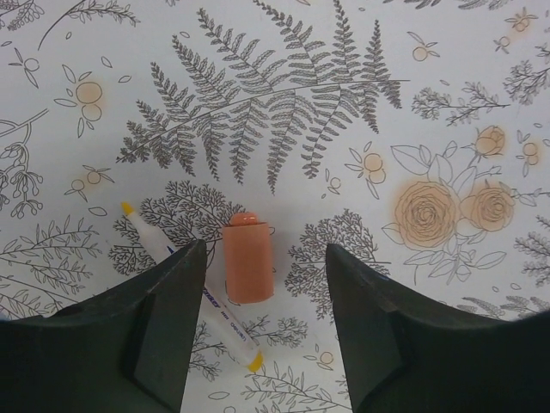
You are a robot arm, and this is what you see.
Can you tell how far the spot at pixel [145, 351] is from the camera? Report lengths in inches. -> 3.0in
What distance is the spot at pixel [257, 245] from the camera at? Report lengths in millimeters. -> 167mm
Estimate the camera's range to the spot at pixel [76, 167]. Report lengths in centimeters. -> 17.4cm
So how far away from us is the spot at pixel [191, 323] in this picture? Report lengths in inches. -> 4.8in
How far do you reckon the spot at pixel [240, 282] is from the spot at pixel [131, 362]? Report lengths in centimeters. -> 9.9cm
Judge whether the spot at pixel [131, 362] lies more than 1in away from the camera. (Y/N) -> Y
